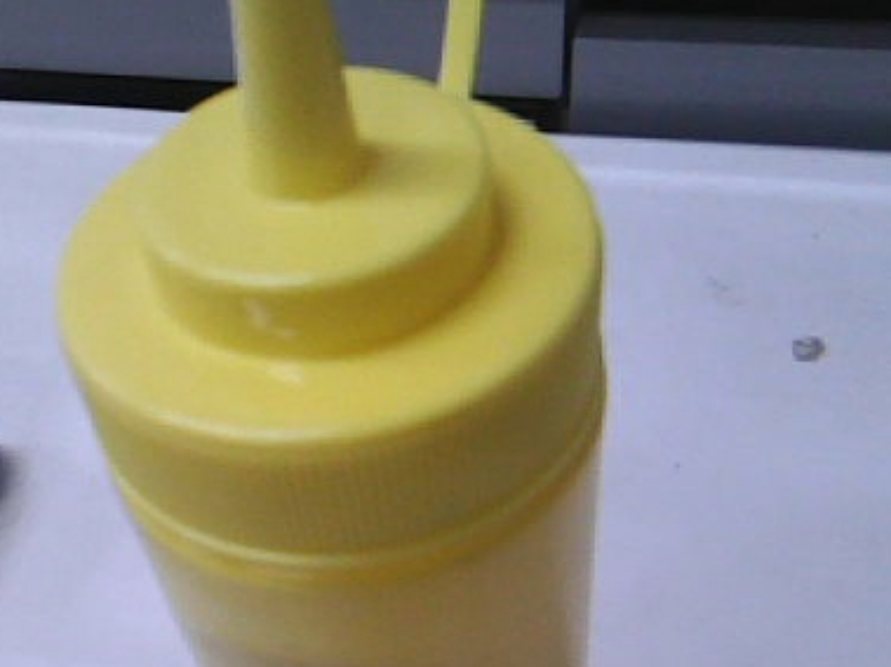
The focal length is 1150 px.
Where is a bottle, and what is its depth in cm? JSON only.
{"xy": [332, 297], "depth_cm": 11.2}
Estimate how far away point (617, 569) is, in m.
0.285
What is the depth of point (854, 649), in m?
0.263
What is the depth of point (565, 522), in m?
0.138
